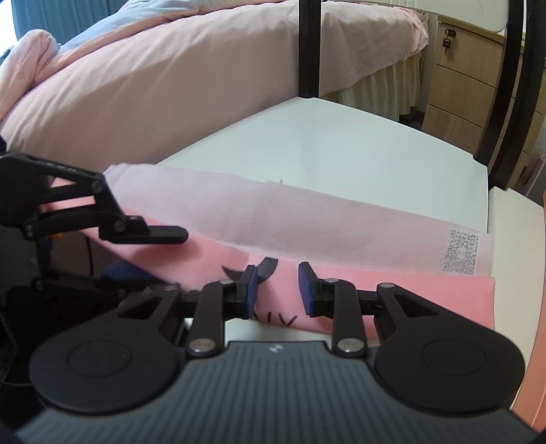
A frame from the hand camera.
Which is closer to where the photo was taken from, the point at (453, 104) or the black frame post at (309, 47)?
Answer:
black frame post at (309, 47)
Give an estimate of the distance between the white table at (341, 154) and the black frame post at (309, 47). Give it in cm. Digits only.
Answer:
23.0
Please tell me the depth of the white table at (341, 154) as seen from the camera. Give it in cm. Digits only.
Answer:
29.4
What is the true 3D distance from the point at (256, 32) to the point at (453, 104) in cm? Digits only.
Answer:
66.6
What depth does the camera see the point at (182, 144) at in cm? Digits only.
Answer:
33.7
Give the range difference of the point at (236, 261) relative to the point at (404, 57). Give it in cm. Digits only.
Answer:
-51.2
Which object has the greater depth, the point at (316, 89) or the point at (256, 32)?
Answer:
point at (316, 89)
